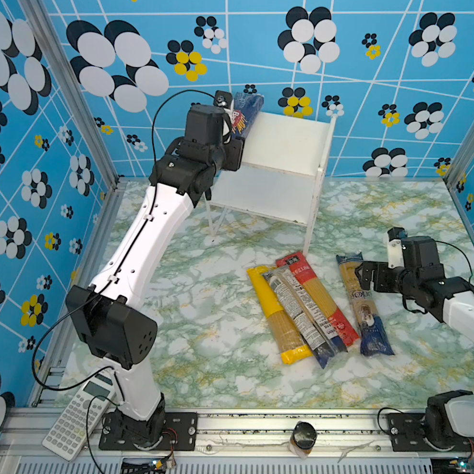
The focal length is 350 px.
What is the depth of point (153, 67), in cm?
95.0
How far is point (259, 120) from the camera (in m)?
0.911
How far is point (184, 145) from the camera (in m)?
0.581
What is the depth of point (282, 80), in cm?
98.4
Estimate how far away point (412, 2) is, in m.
0.835
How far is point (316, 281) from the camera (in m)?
0.957
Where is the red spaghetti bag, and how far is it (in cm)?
(295, 262), 98.4 cm
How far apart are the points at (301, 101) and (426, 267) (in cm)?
59.5
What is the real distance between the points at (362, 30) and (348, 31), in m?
0.035
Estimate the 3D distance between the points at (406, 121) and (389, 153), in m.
0.129
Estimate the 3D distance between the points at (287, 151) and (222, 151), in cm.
21.8
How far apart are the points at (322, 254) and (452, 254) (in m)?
0.384
